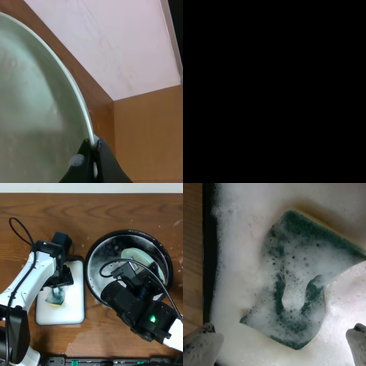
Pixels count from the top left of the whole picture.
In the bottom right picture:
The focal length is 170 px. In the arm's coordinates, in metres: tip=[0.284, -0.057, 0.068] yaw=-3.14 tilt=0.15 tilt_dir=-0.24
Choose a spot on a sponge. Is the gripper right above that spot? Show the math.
Sponge: at (308, 279)
Spot straight below the gripper: (291, 291)
Gap right in the picture ≈ 0.013 m
Gap up in the picture ≈ 0.011 m
Picture right, in the arm's axes = (cos(yaw), sin(yaw)) = (cos(-3.14), sin(-3.14)) = (-1.000, -0.002)
Picture up, in the arm's axes = (-sin(yaw), cos(yaw)) = (0.002, -1.000)
Move = gap right × picture right + gap up × picture up = 0.013 × (-1.000, -0.002) + 0.011 × (0.002, -1.000) = (-0.013, -0.011) m
Goal = tip + move = (0.284, -0.057) + (-0.013, -0.011) = (0.271, -0.068) m
Distance to move = √((-0.013)² + (-0.011)²) = 0.017 m
Lined up (within 0.02 m)? 0.017 < 0.02, so yes
